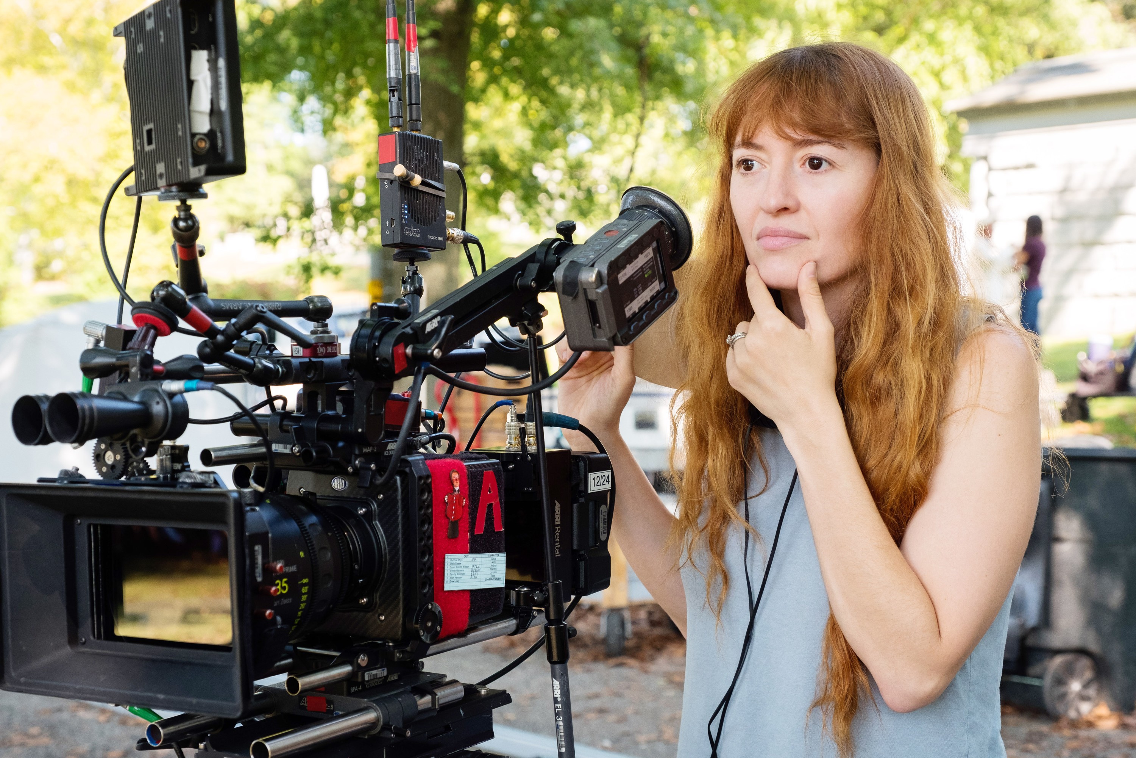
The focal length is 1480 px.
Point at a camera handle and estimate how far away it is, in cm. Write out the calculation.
Location: (230, 333)
Edge pixels: (150, 296), (309, 347)
Apparent size = √((309 − 150)² + (347 − 296)²) = 167 px
Physical size ≈ 12.4 cm
Depth = focal length × physical size / apparent size = 1480 × 12.4 / 167 = 109.9 cm
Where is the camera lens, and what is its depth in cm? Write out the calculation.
Location: (312, 559)
Edge pixels: (278, 494), (339, 607)
Apparent size = √((339 − 278)² + (607 − 494)²) = 128 px
Physical size ≈ 10.0 cm
Depth = focal length × physical size / apparent size = 1480 × 10.0 / 128 = 115.6 cm
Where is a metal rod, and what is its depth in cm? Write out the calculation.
Location: (474, 636)
Edge pixels: (426, 652), (534, 622)
Apparent size = √((534 − 426)² + (652 − 622)²) = 112 px
Physical size ≈ 9.4 cm
Depth = focal length × physical size / apparent size = 1480 × 9.4 / 112 = 124.2 cm
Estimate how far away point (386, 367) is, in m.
1.165
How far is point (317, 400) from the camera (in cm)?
119.0
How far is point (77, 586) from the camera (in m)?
1.174
